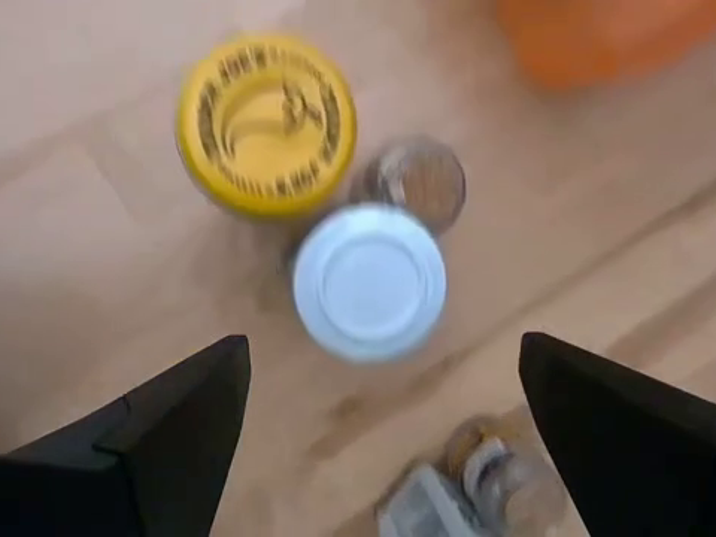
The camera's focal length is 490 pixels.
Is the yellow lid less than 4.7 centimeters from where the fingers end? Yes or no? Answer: no
